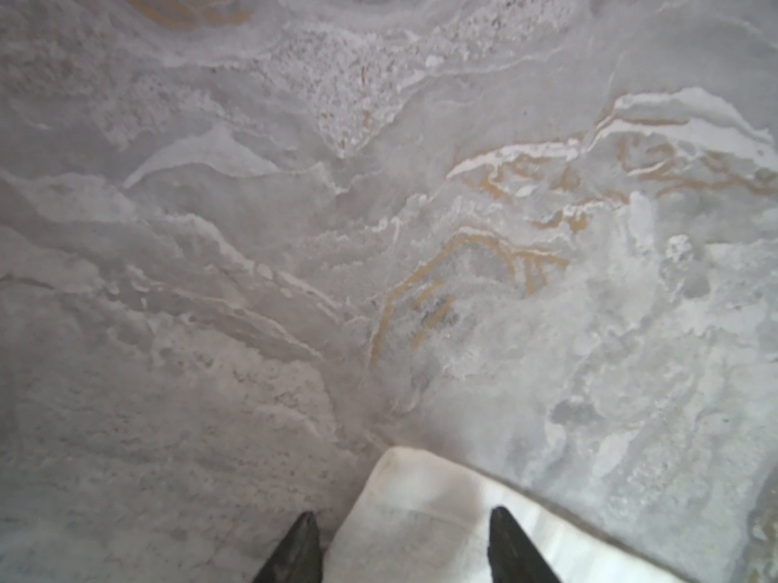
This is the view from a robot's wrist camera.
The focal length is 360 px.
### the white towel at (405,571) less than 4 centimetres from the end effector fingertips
Yes

